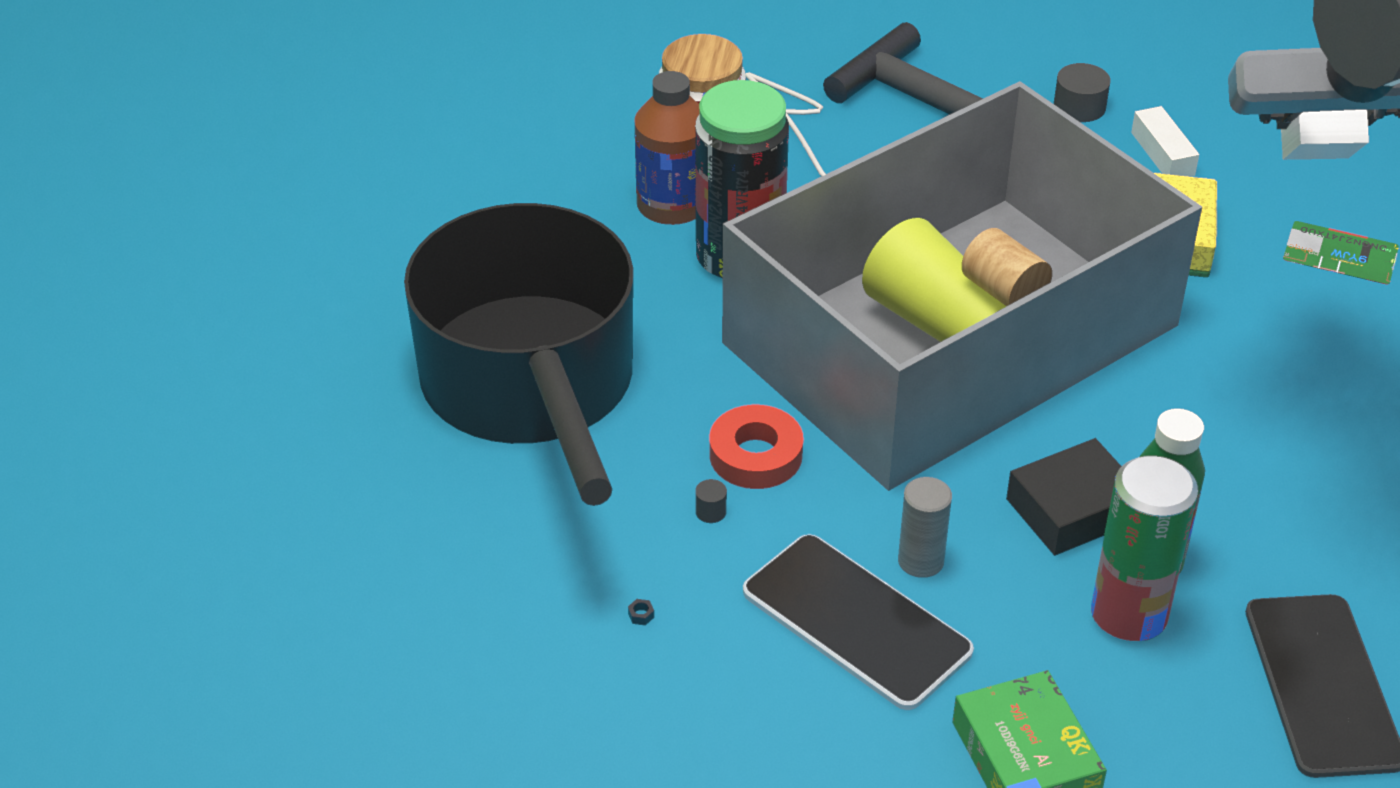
How far away does pixel (1319, 578) sit from the point where this was shot (m)? Return JSON.

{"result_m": 1.52}

In this picture, how far from the camera is the cylinder near (710, 501) (m)? Return JSON.

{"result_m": 1.54}

Let me know the depth of the jar near (737, 160). (Unit: m) Return JSON.

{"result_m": 1.66}

